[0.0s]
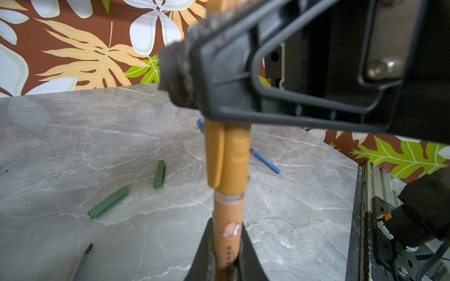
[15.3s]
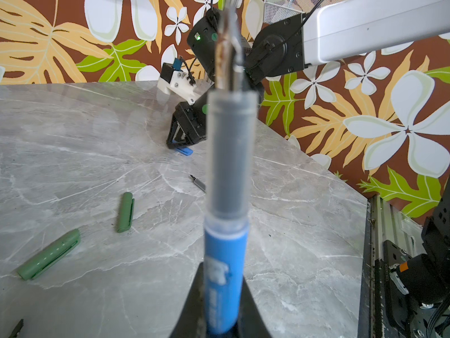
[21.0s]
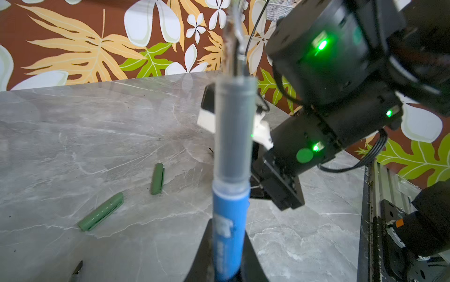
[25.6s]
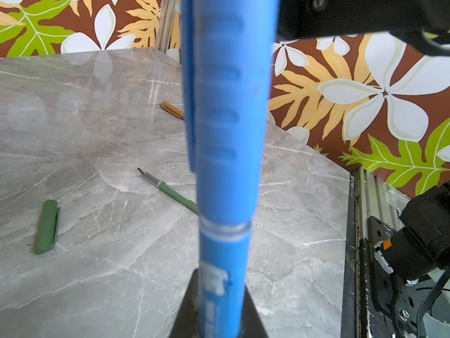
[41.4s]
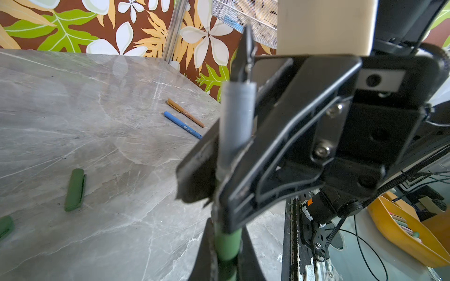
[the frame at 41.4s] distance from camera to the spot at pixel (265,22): 563 mm.
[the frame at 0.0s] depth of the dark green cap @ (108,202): 241 mm.
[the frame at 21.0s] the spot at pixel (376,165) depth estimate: 540 mm.
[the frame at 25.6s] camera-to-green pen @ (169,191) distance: 333 mm.
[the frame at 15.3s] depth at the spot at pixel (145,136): 399 mm.
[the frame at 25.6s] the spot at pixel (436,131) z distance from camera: 541 mm.
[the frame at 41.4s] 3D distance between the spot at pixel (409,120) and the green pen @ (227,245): 96 mm.
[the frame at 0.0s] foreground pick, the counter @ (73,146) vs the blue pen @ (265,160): The counter.
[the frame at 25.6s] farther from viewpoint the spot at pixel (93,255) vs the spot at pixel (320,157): The spot at pixel (320,157).
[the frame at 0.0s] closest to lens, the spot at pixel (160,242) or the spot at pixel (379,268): The spot at pixel (160,242).
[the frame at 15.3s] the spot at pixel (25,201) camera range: 229 mm.
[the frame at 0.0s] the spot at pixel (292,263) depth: 255 mm.
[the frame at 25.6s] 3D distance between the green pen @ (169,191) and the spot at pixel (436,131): 619 mm.
